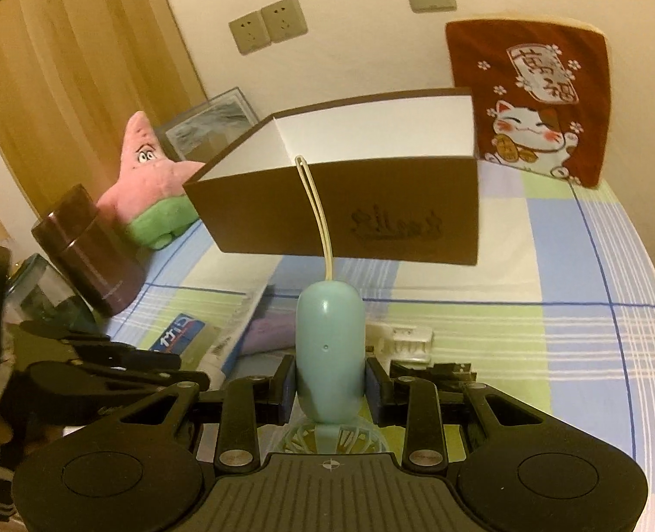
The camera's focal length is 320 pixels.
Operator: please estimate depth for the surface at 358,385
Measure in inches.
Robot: 4.8 in
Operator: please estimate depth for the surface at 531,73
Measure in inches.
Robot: 11.8 in
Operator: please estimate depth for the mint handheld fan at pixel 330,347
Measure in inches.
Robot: 4.8 in
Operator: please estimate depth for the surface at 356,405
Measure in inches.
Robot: 4.7 in
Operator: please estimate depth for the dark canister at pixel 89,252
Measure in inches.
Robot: 14.6 in
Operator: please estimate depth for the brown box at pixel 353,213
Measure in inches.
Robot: 12.3 in
